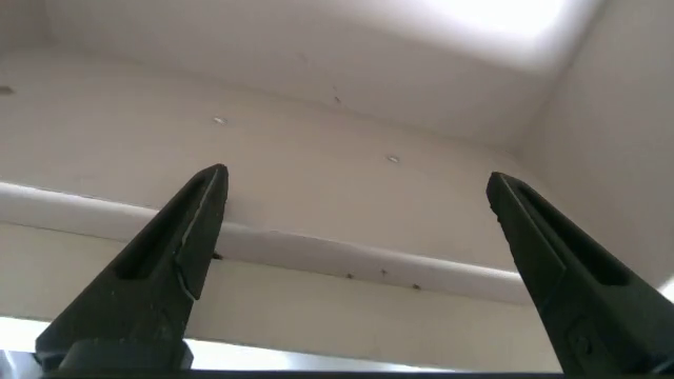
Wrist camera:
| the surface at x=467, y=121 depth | 25 centimeters |
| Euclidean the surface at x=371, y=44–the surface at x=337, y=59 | 2 centimeters |
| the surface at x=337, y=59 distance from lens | 22 centimeters |
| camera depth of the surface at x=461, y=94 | 23 centimeters |
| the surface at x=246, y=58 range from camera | 22 centimeters |
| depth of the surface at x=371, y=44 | 22 centimeters |
